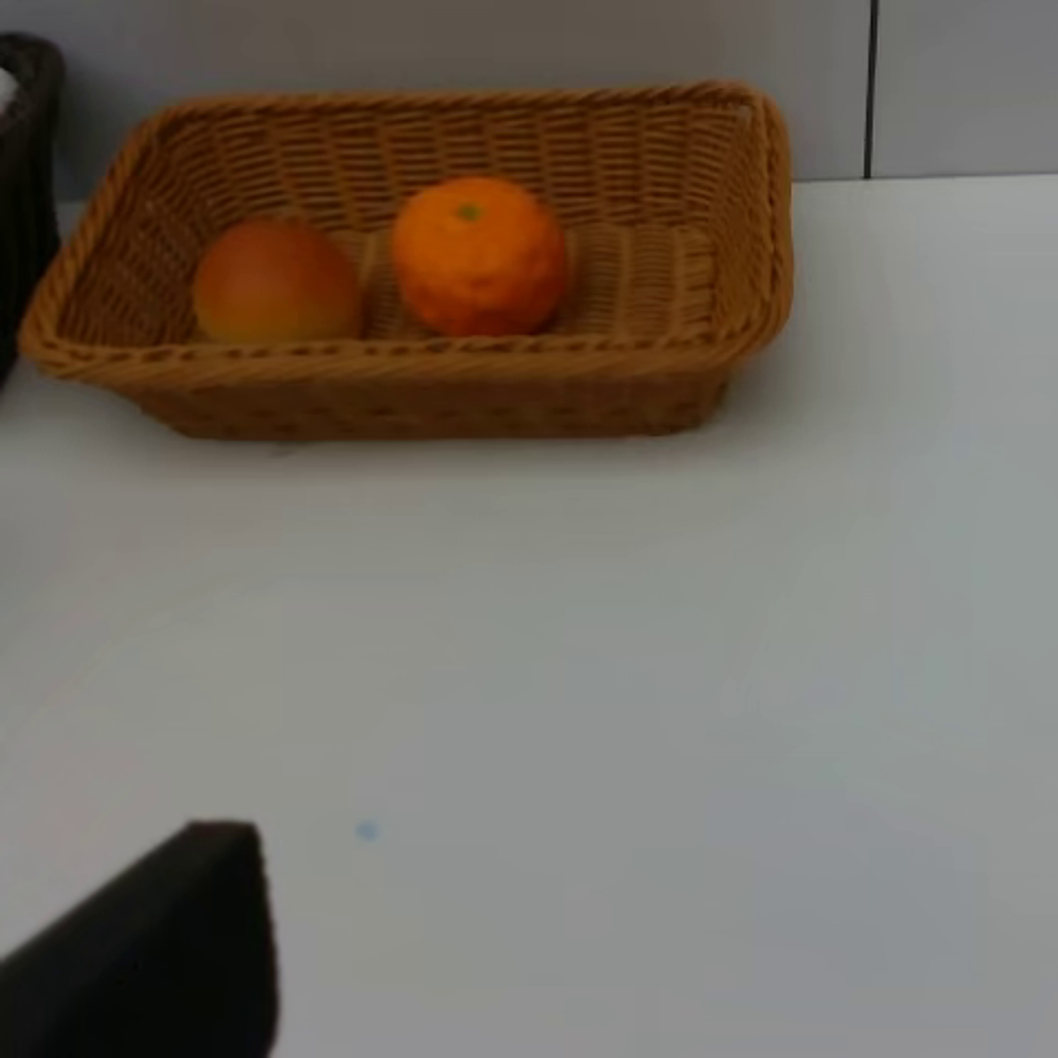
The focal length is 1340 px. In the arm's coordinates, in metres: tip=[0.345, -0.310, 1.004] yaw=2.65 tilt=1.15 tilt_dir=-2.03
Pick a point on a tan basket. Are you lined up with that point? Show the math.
Tan basket: at (419, 402)
Spot straight below the gripper: below the picture
Gap right in the picture ≈ -0.120 m
Gap up in the picture ≈ 0.343 m
Picture right, in the arm's axes = (cos(yaw), sin(yaw)) = (cos(2.65), sin(2.65)) = (-0.882, 0.472)
Picture up, in the arm's axes = (-sin(yaw), cos(yaw)) = (-0.472, -0.882)
Move = gap right × picture right + gap up × picture up = -0.120 × (-0.882, 0.472) + 0.343 × (-0.472, -0.882) = (-0.056, -0.359) m
Target = tip + move = (0.345, -0.310) + (-0.056, -0.359) = (0.289, -0.669) m
Length of the move = √((-0.056)² + (-0.359)²) = 0.363 m
Lined up (within 0.02 m)? 0.363 ≥ 0.02, so no
